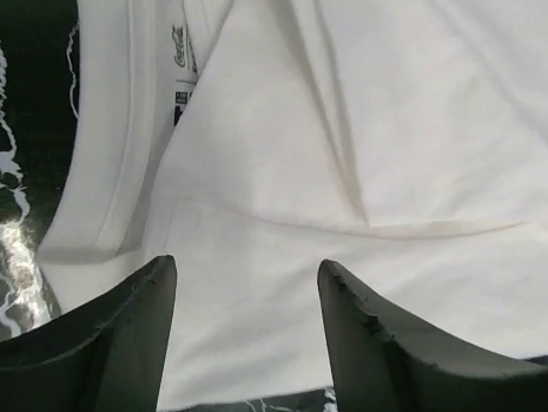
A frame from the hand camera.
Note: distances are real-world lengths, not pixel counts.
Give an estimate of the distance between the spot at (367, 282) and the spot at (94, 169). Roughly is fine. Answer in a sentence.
That's roughly 14 cm.
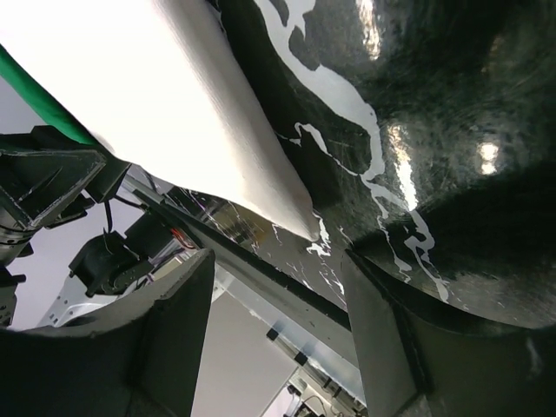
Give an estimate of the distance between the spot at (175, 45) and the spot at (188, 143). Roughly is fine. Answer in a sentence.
That's roughly 6 cm.
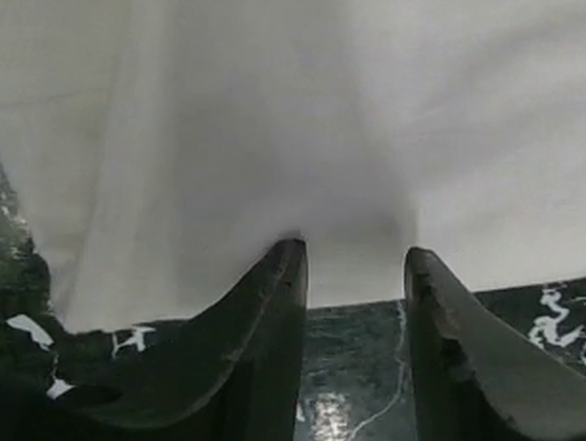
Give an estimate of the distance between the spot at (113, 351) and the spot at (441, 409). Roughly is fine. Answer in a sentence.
That's roughly 11 cm.
